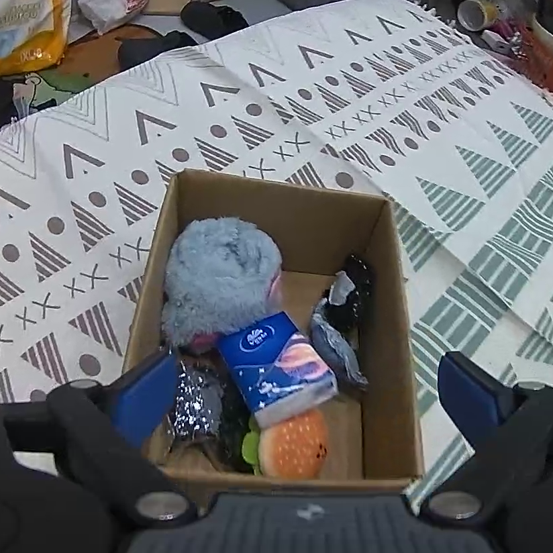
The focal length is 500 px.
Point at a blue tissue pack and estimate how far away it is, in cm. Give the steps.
Location: (282, 378)
Edge pixels: (238, 387), (313, 348)
Size in pixels = √((313 - 238)² + (387 - 348)²) = 85 px
Physical size ≈ 4.9 cm
Distance = focal length · physical size / size in pixels = 500 · 4.9 / 85 = 28.8 cm
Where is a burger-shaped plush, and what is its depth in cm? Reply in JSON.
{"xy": [293, 448], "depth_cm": 26.5}
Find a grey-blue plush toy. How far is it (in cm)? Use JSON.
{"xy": [222, 269], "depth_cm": 30.8}
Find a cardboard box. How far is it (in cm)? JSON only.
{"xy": [375, 445], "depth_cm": 28.7}
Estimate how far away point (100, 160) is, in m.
0.417
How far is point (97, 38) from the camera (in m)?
1.184
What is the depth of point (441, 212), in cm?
47.9
